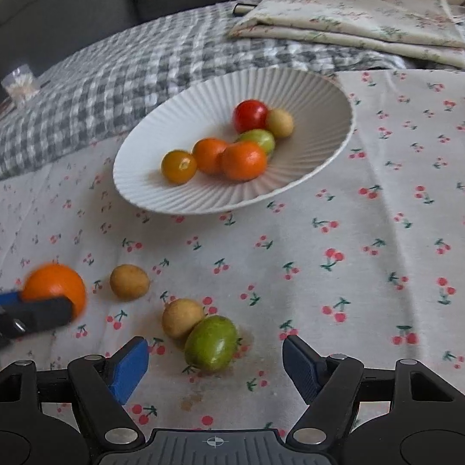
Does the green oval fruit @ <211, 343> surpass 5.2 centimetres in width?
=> nope
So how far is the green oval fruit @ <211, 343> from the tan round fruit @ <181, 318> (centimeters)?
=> 2.7
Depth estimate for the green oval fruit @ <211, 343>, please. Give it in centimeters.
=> 17.3
